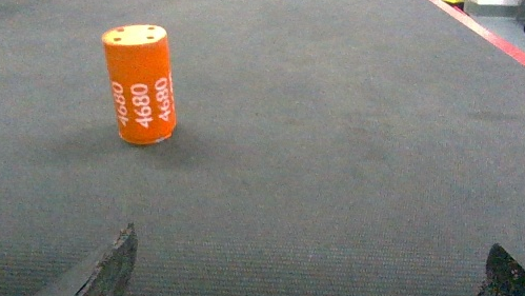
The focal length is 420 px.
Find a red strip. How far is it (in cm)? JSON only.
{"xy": [511, 48], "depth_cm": 58.2}
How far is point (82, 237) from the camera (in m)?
0.245
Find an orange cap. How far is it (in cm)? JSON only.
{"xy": [140, 82], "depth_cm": 30.0}
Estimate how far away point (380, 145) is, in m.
0.336
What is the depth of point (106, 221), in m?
0.256
